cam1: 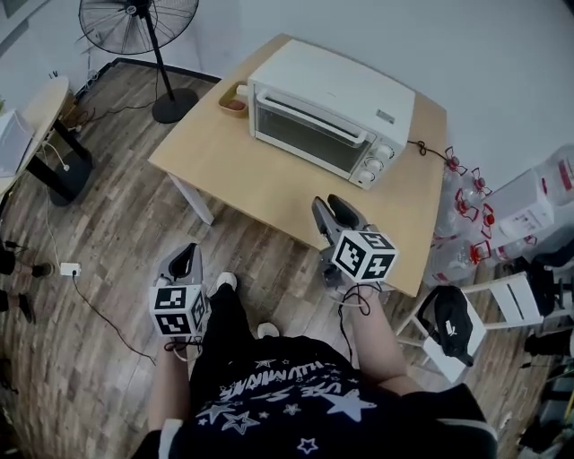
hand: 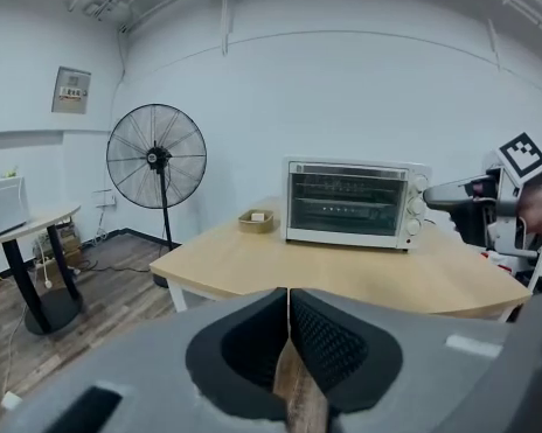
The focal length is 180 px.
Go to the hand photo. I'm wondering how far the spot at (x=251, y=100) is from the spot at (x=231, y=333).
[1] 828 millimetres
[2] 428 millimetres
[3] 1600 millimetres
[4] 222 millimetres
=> 3
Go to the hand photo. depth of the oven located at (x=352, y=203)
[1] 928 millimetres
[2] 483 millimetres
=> 2
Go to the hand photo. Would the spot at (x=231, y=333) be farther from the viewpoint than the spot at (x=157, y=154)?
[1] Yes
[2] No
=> 2
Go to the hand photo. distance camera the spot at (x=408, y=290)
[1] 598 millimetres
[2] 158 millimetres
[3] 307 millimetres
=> 3
